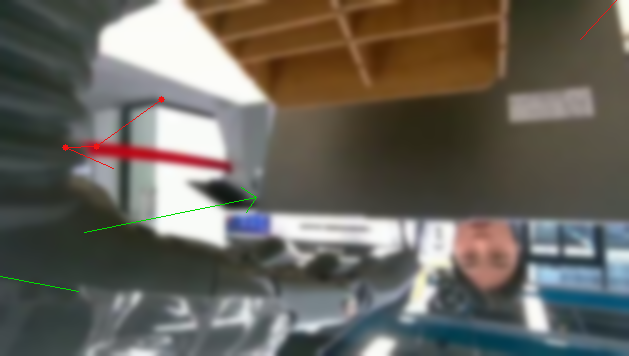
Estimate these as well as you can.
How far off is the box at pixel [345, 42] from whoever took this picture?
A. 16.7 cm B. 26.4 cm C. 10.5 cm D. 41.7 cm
B.

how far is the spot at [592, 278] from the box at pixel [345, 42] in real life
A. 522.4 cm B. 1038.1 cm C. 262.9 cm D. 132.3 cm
A.

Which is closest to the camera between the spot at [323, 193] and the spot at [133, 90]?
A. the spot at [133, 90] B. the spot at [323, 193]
B.

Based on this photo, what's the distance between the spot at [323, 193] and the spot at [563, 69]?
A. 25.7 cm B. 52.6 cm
A.

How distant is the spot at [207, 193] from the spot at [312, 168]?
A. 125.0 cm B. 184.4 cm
A.

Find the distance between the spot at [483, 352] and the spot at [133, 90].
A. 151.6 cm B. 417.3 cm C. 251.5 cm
B.

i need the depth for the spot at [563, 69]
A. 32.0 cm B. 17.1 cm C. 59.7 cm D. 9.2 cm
A.

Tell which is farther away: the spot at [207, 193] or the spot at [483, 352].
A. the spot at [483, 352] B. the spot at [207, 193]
A.

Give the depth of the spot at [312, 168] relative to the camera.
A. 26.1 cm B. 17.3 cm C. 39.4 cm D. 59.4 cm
C.

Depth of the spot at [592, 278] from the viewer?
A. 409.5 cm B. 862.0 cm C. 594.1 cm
A.

